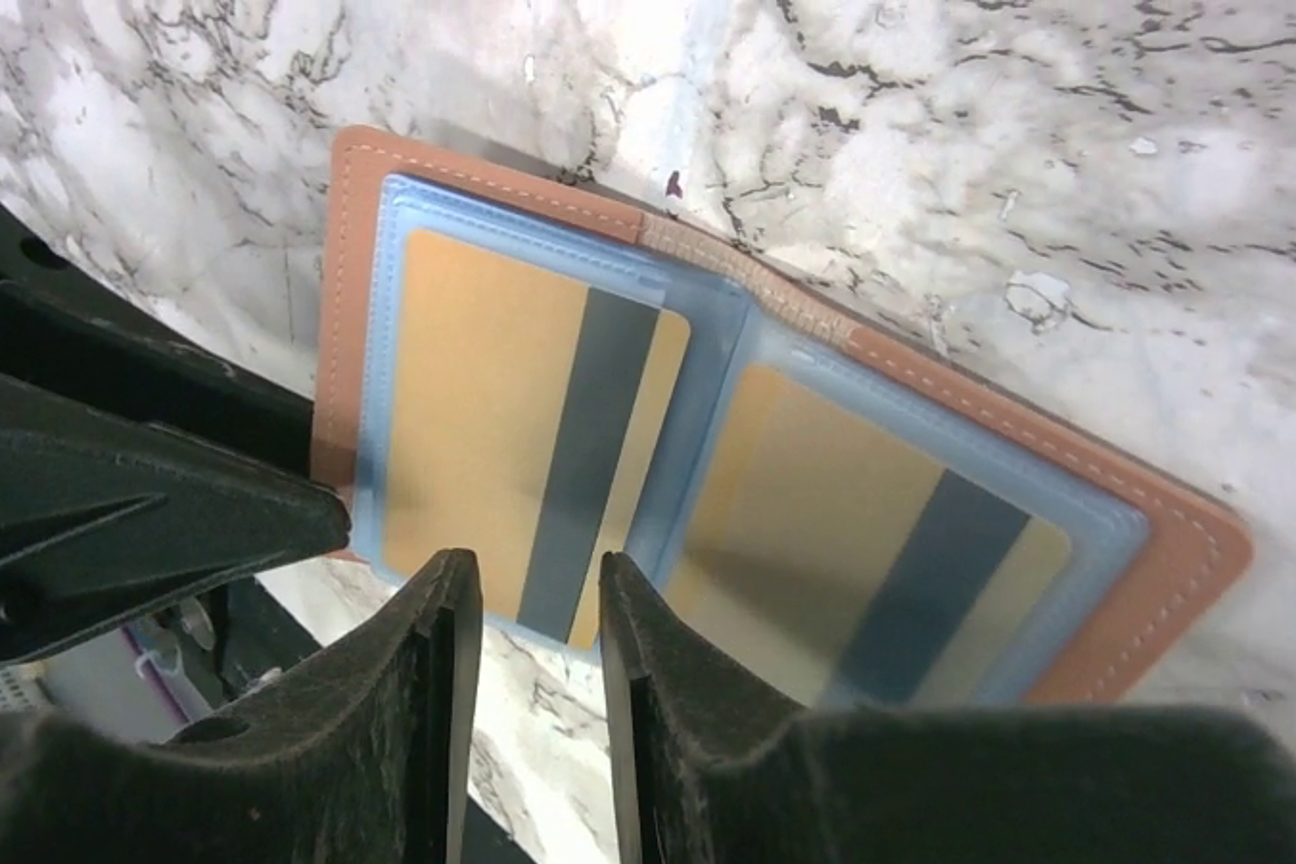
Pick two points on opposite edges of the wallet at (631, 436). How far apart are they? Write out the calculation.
Actual size ≈ 15.5 cm
Endpoints: (320, 342), (1203, 610)
Apparent size = √((1203 - 320)² + (610 - 342)²) = 923 px
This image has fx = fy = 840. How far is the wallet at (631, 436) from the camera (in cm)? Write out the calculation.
Distance from the camera = focal length · actual size / apparent size = 840 · 15.5 / 923 = 14.1 cm
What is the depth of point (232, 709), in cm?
8.0
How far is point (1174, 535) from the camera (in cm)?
10.9
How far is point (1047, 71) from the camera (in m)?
0.104
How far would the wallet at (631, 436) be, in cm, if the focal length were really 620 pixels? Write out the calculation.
Distance from the camera = focal length · actual size / apparent size = 620 · 15.5 / 923 = 10.4 cm
